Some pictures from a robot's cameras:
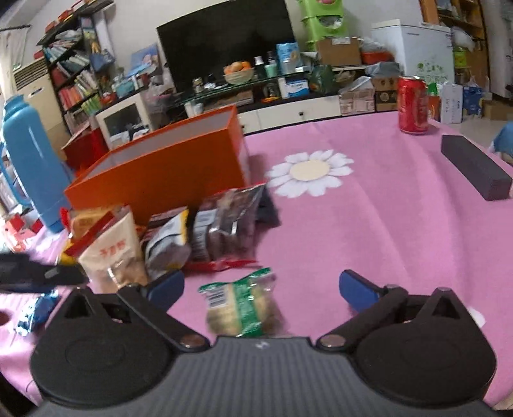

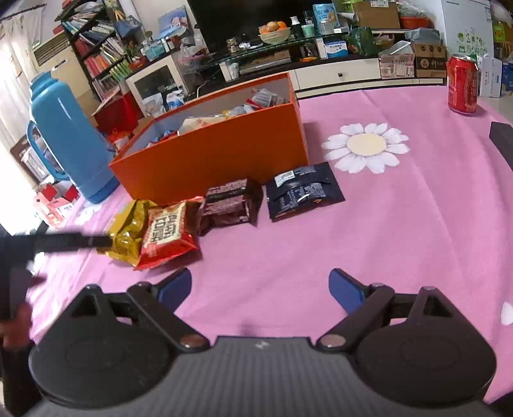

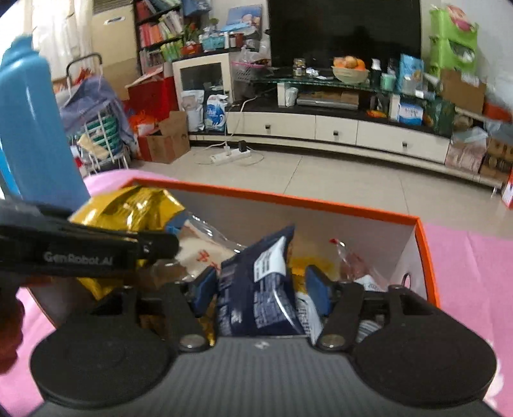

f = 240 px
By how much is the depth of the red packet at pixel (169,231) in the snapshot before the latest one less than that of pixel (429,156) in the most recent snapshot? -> 0.843 m.
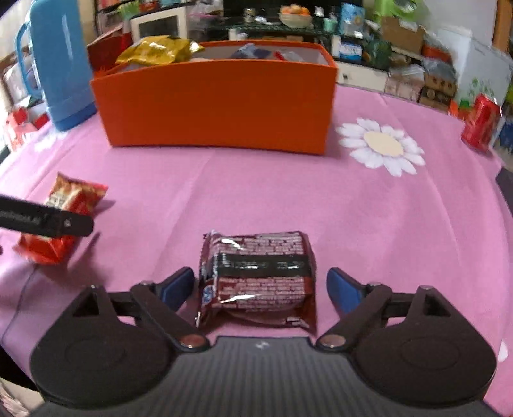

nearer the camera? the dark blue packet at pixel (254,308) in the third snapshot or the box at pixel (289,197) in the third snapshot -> The dark blue packet.
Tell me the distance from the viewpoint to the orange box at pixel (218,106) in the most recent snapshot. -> 0.220 m.
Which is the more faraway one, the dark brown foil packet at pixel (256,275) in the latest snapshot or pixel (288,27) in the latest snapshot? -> Pixel (288,27) in the latest snapshot.
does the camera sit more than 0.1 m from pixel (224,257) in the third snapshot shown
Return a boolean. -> True
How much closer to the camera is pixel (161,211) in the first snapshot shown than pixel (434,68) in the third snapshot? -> 0.781 m.
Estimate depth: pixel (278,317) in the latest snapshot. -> 0.123 m.
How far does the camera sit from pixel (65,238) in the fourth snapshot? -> 0.159 m.
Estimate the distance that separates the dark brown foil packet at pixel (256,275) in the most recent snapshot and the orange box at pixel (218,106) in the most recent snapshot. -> 0.175 m.
